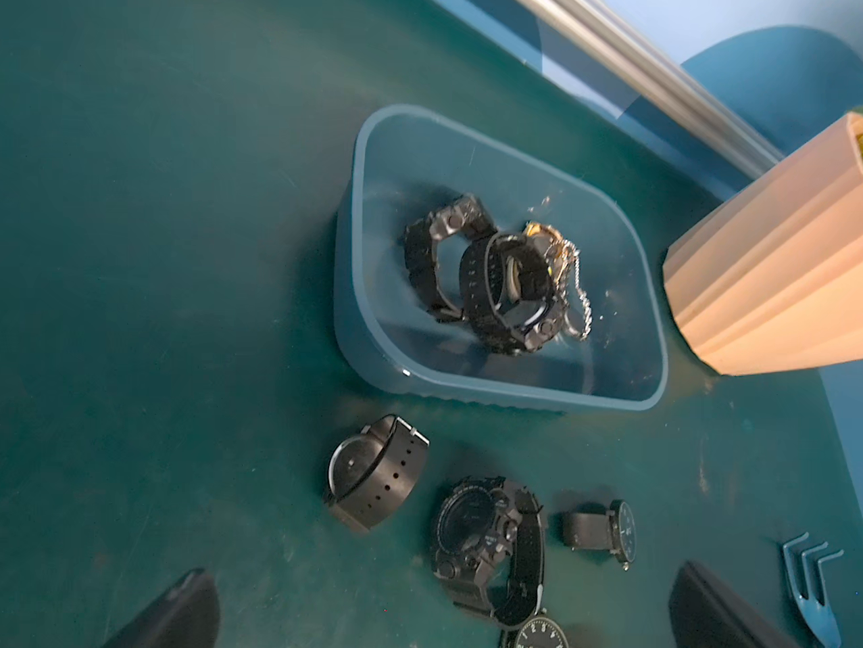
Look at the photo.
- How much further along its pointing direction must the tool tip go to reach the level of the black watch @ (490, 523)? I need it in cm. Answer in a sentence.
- Only counting the approach direction, the black watch @ (490, 523) is forward of the fingertip plane by 9.5 centimeters.
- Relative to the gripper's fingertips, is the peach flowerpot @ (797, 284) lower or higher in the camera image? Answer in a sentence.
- In the camera image, the peach flowerpot @ (797, 284) appears higher than the gripper's fingertips.
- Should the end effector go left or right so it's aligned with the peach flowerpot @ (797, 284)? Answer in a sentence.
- In this image, the peach flowerpot @ (797, 284) sits on the gripper's right.
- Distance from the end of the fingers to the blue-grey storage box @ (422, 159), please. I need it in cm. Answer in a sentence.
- The Euclidean distance from the gripper fingertips to the blue-grey storage box @ (422, 159) is 24.2 centimeters.
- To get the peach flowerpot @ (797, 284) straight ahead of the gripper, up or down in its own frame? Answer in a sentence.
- For pointing at the peach flowerpot @ (797, 284), the required vertical shift in the gripper's frame is down.
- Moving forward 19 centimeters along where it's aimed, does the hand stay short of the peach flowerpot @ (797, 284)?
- Yep.
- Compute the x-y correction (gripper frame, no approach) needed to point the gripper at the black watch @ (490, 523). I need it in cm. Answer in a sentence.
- The sideways and vertical offset from the gripper's axis to the black watch @ (490, 523) is 2.2 centimeters right and 11.0 centimeters down.
